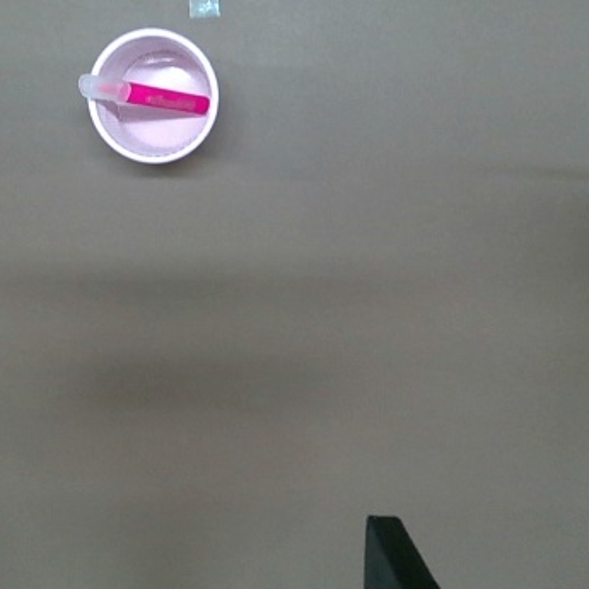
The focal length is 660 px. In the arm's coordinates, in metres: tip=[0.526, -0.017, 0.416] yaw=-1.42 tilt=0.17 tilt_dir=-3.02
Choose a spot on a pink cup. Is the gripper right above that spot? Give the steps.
Pink cup: at (159, 58)
Going straight down, the gripper lands at: (205, 229)
Error right in the image ≈ -0.032 m
Error up in the image ≈ 0.140 m
Image right, in the arm's axes = (cos(yaw), sin(yaw)) = (cos(-1.42), sin(-1.42)) = (0.150, -0.989)
Image up, in the arm's axes = (-sin(yaw), cos(yaw)) = (0.989, 0.150)
Move = error right × image right + error up × image up = -0.032 × (0.150, -0.989) + 0.140 × (0.989, 0.150) = (0.134, 0.053) m
Goal = tip + move = (0.526, -0.017) + (0.134, 0.053) = (0.660, 0.036) m
Length of the move = √(0.134² + 0.053²) = 0.144 m
Lined up (within 0.02 m)? 0.144 ≥ 0.02, so no
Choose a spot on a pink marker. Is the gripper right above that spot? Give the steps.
Pink marker: at (94, 86)
Going straight down, the gripper lands at: (205, 229)
Error right in the image ≈ -0.068 m
Error up in the image ≈ 0.117 m
Image right, in the arm's axes = (cos(yaw), sin(yaw)) = (cos(-1.42), sin(-1.42)) = (0.150, -0.989)
Image up, in the arm's axes = (-sin(yaw), cos(yaw)) = (0.989, 0.150)
Move = error right × image right + error up × image up = -0.068 × (0.150, -0.989) + 0.117 × (0.989, 0.150) = (0.106, 0.085) m
Goal = tip + move = (0.526, -0.017) + (0.106, 0.085) = (0.632, 0.068) m
Length of the move = √(0.106² + 0.085²) = 0.136 m
Lined up (within 0.02 m)? 0.136 ≥ 0.02, so no
